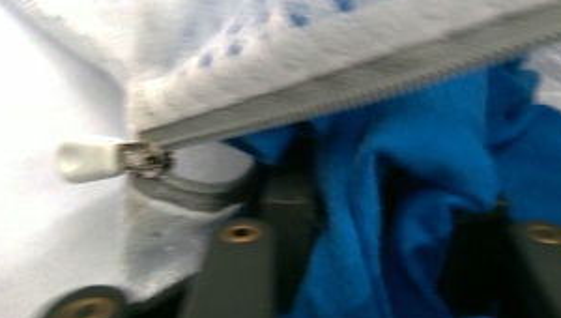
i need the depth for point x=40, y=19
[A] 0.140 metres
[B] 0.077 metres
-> [A] 0.140 metres
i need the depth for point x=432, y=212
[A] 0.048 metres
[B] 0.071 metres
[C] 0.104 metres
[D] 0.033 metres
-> [B] 0.071 metres
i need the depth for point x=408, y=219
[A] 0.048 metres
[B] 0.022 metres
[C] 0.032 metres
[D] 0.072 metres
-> [D] 0.072 metres
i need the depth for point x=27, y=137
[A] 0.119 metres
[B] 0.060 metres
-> [A] 0.119 metres
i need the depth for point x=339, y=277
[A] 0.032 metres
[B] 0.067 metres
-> [B] 0.067 metres
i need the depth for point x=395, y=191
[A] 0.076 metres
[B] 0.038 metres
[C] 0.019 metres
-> [A] 0.076 metres
